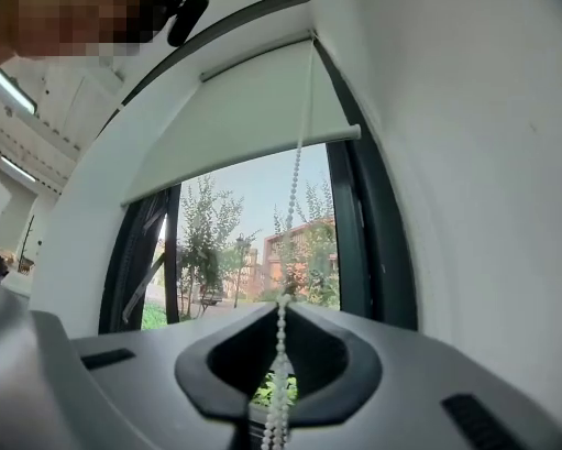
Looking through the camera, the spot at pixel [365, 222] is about 23 centimeters away.
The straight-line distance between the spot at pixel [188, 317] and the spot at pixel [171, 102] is 99 centimeters.
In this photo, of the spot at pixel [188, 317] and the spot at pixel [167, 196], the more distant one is the spot at pixel [167, 196].
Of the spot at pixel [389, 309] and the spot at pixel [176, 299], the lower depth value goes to the spot at pixel [389, 309].
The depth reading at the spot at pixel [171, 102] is 63 centimeters.
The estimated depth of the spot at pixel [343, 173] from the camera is 27 centimeters.
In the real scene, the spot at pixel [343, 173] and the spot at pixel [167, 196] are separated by 70 centimeters, point to point.
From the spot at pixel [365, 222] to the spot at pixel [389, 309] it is 12 centimeters.
